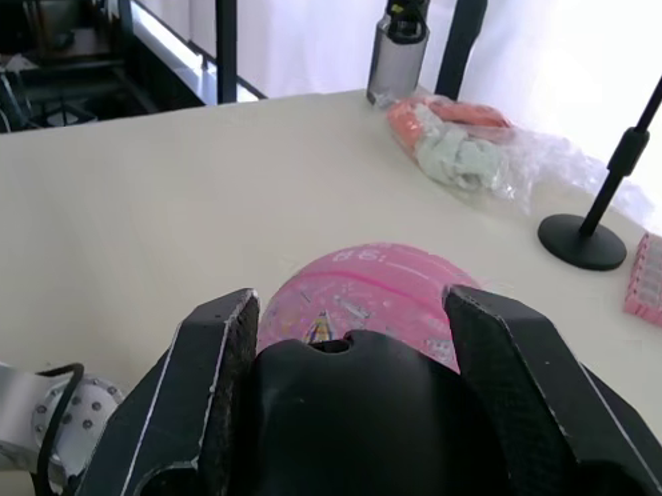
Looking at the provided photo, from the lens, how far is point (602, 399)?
0.062 metres

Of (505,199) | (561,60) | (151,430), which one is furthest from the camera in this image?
(561,60)

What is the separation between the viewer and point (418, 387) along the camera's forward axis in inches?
3.01

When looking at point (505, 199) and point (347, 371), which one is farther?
point (505, 199)

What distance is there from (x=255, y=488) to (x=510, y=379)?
1.42 inches

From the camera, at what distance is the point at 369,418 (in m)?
0.069

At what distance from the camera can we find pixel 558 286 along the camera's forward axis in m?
0.579

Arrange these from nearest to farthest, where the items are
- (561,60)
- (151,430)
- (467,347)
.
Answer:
(151,430), (467,347), (561,60)

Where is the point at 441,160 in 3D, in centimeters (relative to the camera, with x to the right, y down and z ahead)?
(14.3, -11.3, 69.2)

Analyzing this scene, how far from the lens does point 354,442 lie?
66mm

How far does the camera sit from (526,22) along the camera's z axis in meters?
0.914

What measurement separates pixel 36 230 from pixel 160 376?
0.566 metres

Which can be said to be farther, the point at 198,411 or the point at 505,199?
the point at 505,199

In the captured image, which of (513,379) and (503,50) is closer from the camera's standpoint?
(513,379)

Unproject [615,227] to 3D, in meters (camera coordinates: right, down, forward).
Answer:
(0.363, -0.026, 0.680)

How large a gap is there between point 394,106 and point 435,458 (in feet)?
2.435

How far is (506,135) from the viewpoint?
723 mm

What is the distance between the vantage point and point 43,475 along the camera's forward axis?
275mm

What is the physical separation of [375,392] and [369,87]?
87.0cm

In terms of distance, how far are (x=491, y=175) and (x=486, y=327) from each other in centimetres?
62.4

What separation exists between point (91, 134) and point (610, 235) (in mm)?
701

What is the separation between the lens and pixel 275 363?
0.265 feet

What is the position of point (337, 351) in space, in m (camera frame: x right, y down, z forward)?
(0.001, 0.017, 0.083)
